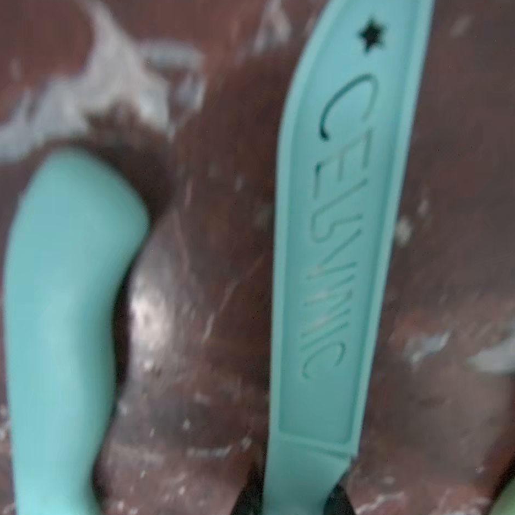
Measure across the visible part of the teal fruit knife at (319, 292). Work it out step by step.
Real span ≈ 2.0 cm
Opposite edges: (274, 284), (381, 303)
Span in pixels = √((381 - 274)² + (303 - 284)²) = 109 px
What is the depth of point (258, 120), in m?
0.061
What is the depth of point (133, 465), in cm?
9.2
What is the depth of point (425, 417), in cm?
8.9
